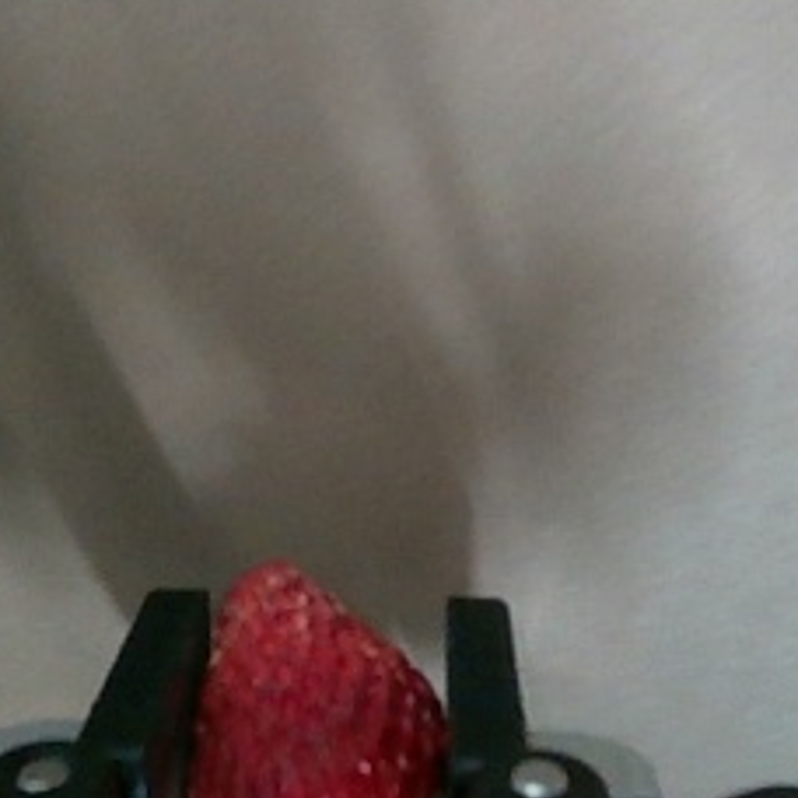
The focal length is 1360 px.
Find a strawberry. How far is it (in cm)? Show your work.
Position in the image: (316, 775)
Opposite edges: (196, 740), (444, 757)
Span in the image = √((444 - 196)² + (757 - 740)²) = 249 px
Actual span ≈ 2.5 cm
Depth = focal length × actual span / span in the image = 1360 × 2.5 / 249 = 13.7 cm
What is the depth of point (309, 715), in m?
0.129
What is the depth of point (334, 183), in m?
0.150
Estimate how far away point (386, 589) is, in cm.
16.0
